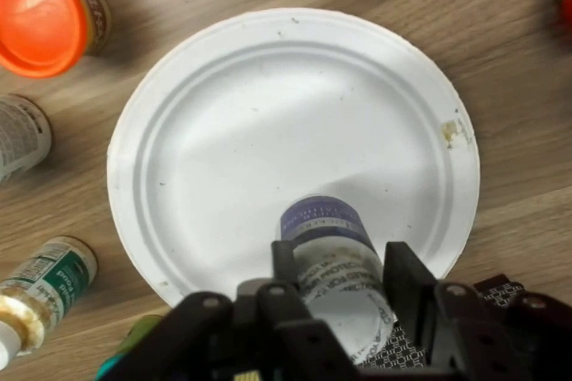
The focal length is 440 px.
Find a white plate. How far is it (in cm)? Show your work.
Location: (294, 105)
Endpoints: (107, 169), (473, 131)
Apparent size = sqrt((473 - 107)^2 + (169 - 131)^2) = 368 px
Real size: about 20.7 cm
Depth = focal length * real size / apparent size = 440 * 20.7 / 368 = 24.8 cm
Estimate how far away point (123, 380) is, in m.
0.090
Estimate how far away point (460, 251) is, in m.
0.269
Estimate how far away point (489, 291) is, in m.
0.282
